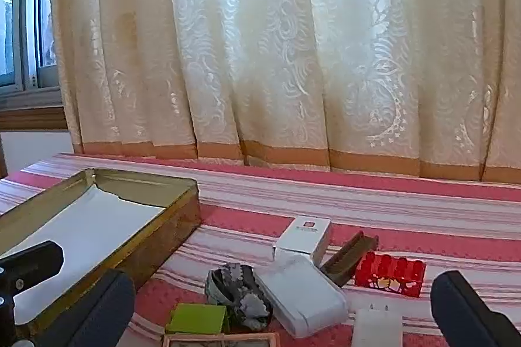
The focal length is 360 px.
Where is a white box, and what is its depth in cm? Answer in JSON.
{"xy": [308, 234], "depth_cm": 36.4}
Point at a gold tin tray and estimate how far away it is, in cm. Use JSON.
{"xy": [155, 242], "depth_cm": 33.8}
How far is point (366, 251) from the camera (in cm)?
35.0
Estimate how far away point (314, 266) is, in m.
0.311
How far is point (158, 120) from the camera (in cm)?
65.7
